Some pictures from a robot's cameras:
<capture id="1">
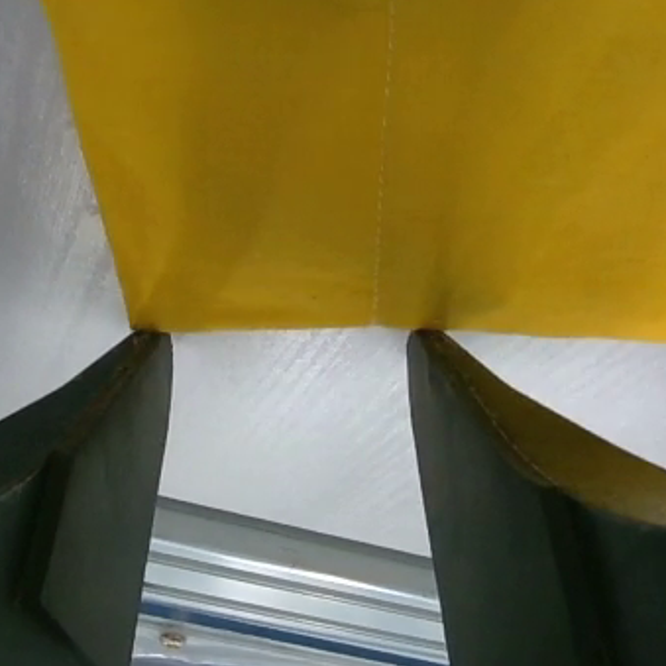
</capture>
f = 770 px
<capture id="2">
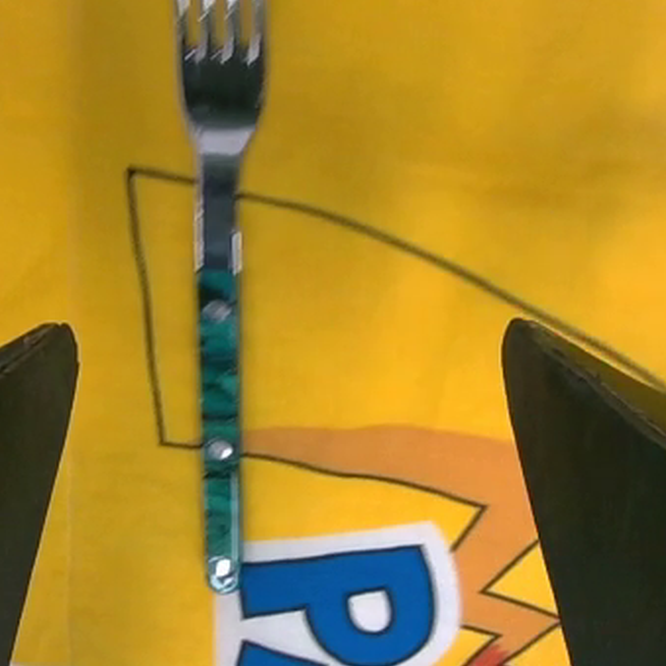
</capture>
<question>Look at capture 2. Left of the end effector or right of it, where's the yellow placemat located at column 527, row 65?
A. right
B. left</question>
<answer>A</answer>
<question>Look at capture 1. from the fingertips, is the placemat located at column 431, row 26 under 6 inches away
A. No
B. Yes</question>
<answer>B</answer>
